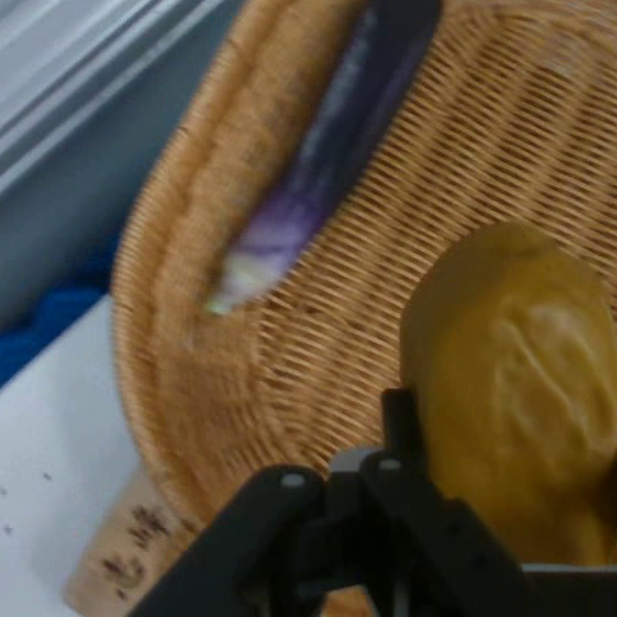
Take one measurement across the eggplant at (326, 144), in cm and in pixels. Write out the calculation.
True span ~ 3.4 cm
Edges: (305, 133), (365, 166)
Span in pixels = sqrt((365 - 305)**2 + (166 - 133)**2) = 68 px
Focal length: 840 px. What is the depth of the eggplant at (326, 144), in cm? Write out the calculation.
Distance = focal length * true span / span in pixels = 840 * 3.4 / 68 = 42.0 cm
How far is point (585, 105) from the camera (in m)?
0.44
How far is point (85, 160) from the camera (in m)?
0.51
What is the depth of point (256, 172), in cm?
41.9
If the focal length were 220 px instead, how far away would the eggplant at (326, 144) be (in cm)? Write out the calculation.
Distance = focal length * true span / span in pixels = 220 * 3.4 / 68 = 11.0 cm
